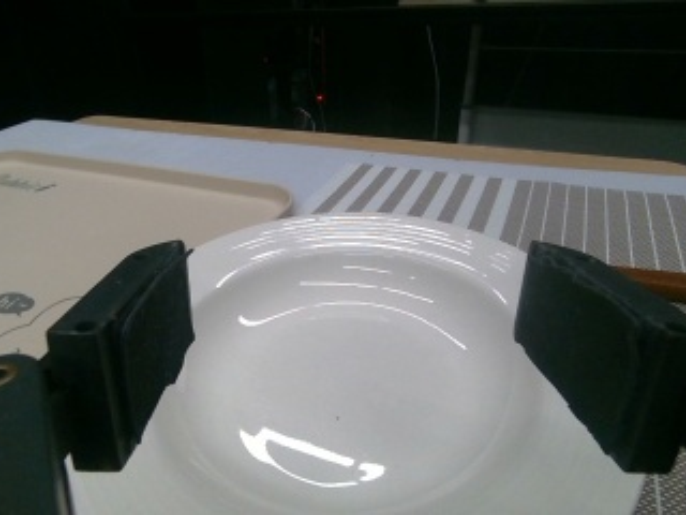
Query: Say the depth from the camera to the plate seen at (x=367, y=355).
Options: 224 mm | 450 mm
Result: 224 mm
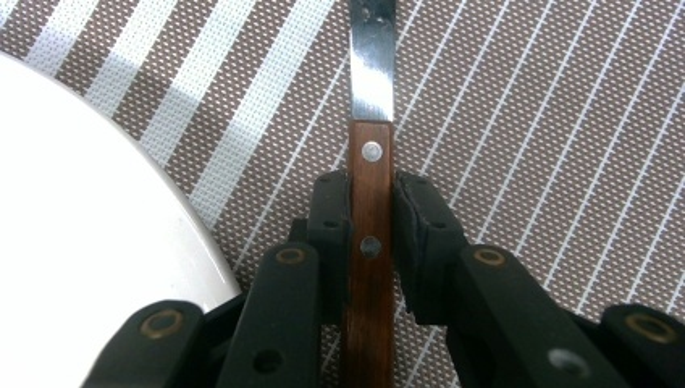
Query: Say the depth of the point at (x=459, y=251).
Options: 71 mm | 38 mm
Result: 71 mm
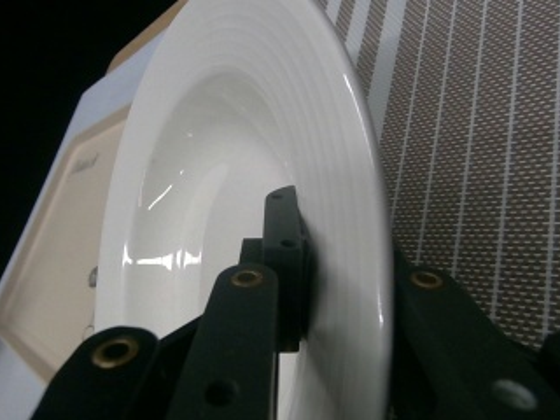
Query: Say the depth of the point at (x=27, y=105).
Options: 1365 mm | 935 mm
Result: 935 mm
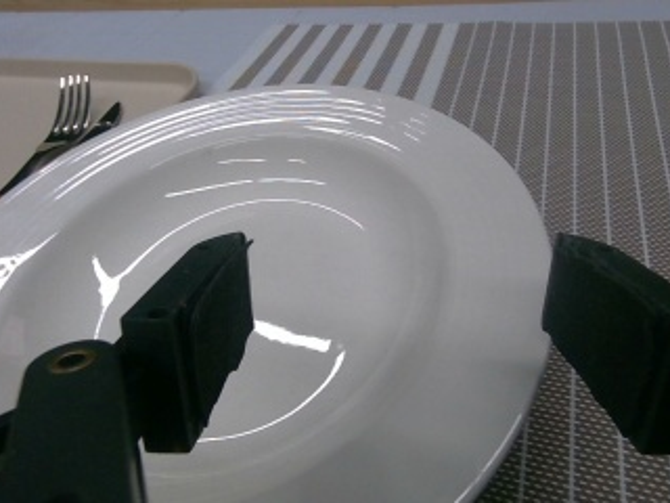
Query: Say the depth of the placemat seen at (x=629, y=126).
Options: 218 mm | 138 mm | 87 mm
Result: 218 mm
